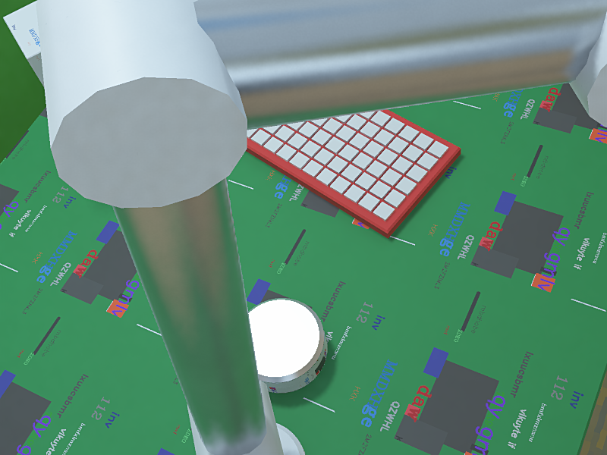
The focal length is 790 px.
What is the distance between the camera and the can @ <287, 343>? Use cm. Approximately 71.9 cm
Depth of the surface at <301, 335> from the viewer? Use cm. Approximately 72.2 cm
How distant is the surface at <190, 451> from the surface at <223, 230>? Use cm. Approximately 43.2 cm
